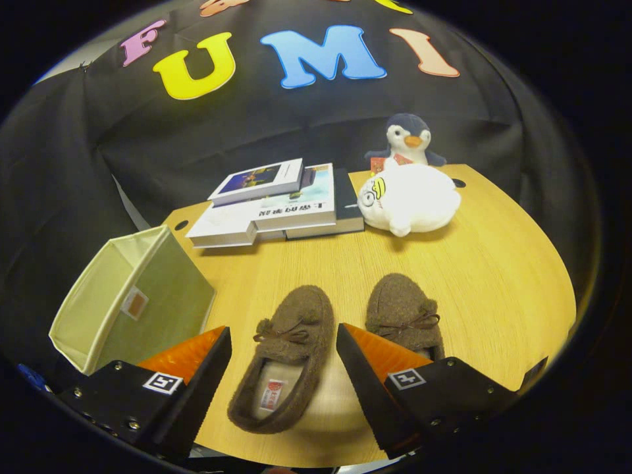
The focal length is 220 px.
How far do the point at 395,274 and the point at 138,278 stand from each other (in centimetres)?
32.1

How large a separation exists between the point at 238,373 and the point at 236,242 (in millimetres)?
275

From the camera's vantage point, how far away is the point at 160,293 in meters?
0.228

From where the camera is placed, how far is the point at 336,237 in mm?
416

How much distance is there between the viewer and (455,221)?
38.2 cm

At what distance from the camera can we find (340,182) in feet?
1.735

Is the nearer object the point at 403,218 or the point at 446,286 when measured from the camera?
the point at 446,286

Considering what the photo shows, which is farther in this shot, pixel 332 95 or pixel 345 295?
pixel 332 95

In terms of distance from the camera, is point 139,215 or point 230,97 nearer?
point 230,97

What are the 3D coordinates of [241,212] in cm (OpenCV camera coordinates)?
(-15.7, -6.2, 44.0)

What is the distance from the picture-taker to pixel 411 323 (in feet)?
0.612

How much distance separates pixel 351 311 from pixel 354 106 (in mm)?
670

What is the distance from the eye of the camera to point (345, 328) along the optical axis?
139mm

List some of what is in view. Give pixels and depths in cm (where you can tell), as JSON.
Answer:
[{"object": "wooden table", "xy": [501, 276]}, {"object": "penguin plush", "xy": [408, 141], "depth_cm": 38.0}, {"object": "white plush toy", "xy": [409, 197], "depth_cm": 33.5}, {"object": "pale green fabric storage box", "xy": [136, 303], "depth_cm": 18.1}]

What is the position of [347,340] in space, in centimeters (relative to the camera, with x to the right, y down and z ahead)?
(2.3, 7.7, 12.6)

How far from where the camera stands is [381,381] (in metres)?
0.073

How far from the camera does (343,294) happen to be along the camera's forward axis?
1.011 ft

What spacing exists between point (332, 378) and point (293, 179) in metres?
0.425
